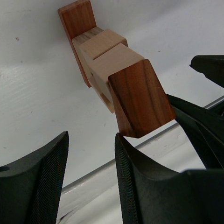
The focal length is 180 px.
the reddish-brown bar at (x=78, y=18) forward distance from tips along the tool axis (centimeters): 9.5
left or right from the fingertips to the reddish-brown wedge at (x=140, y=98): right
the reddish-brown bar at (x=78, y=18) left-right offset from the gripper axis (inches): left 0.5
